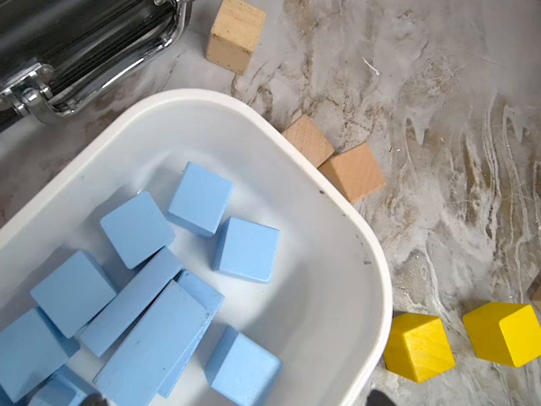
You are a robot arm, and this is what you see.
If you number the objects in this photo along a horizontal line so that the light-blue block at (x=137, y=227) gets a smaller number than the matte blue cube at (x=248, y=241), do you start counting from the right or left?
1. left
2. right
1
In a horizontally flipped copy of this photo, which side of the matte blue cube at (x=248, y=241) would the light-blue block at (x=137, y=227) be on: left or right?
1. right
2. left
1
